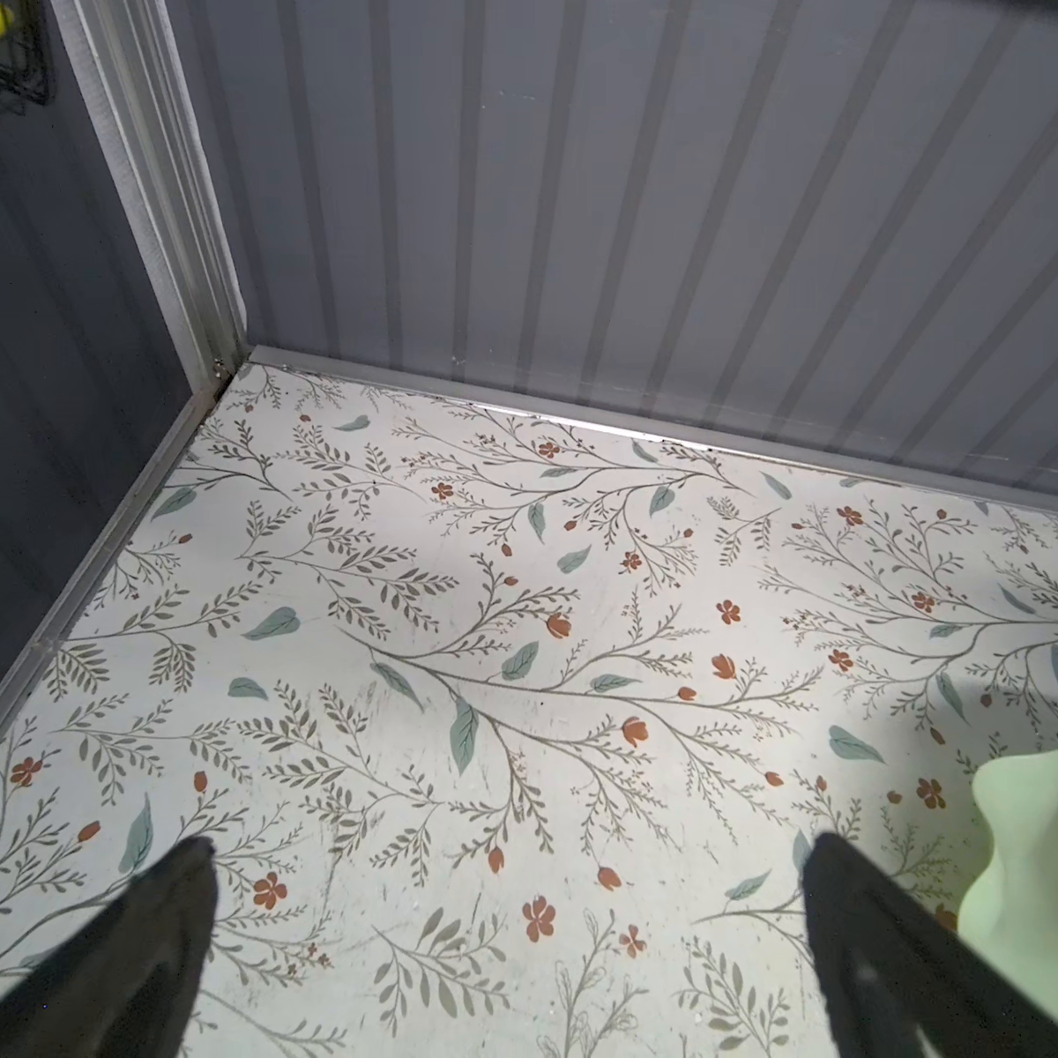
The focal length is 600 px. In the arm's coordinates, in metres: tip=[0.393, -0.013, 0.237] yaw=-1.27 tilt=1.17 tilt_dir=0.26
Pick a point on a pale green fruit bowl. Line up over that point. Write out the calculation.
Pale green fruit bowl: pixel (1034, 824)
Going straight down, the gripper lands at: (457, 996)
Error right in the picture ≈ 0.287 m
Error up in the picture ≈ 0.062 m
Picture right, in the arm's axes = (cos(yaw), sin(yaw)) = (cos(-1.27), sin(-1.27)) = (0.296, -0.955)
Picture up, in the arm's axes = (-sin(yaw), cos(yaw)) = (0.955, 0.296)
Move = error right × picture right + error up × picture up = 0.287 × (0.296, -0.955) + 0.062 × (0.955, 0.296) = (0.144, -0.256) m
Goal = tip + move = (0.393, -0.013) + (0.144, -0.256) = (0.537, -0.269) m
Length of the move = √(0.144² + (-0.256)²) = 0.294 m
Lined up before the move (within 0.02 m)? 0.294 ≥ 0.02, so no
